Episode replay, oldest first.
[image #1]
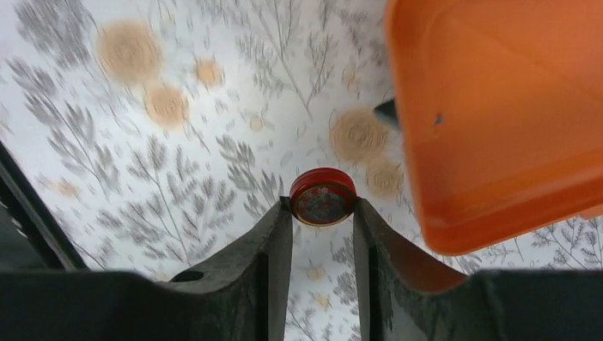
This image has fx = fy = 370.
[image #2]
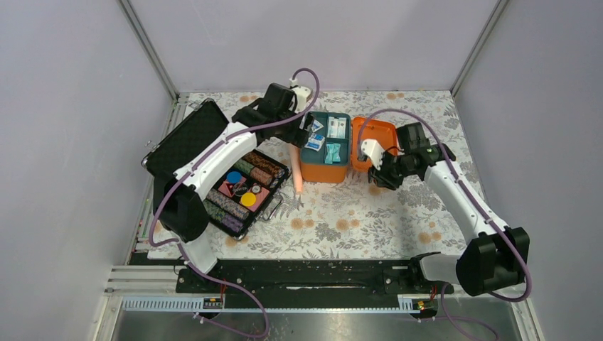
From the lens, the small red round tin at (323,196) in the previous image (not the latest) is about 136 mm away.
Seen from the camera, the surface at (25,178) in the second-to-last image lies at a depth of 280 mm.
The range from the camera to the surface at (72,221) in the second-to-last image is 292 mm.
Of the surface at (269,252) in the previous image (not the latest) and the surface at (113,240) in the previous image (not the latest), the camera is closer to the surface at (269,252) in the previous image (not the latest).
